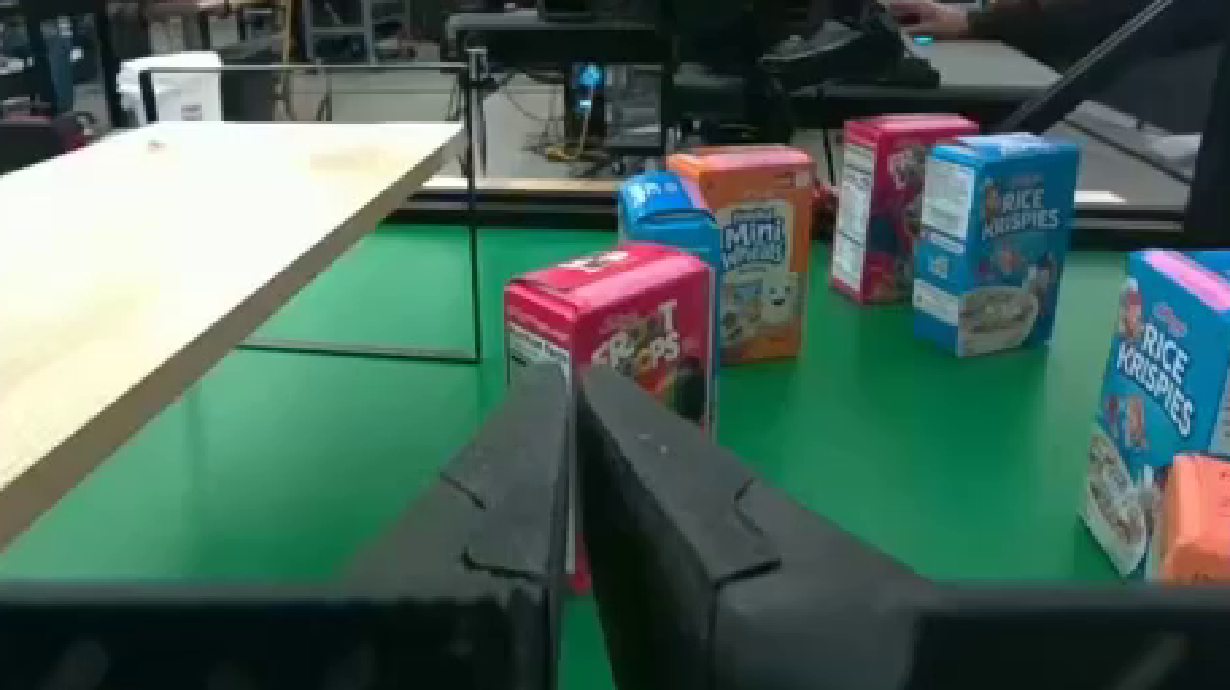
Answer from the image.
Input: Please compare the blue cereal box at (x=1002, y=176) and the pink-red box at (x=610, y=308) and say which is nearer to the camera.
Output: pink-red box
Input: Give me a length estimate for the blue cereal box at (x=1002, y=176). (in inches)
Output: 5.1
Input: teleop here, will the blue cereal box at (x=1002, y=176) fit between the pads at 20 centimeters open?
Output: Yes
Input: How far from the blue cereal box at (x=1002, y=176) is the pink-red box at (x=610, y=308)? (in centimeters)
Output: 30.3
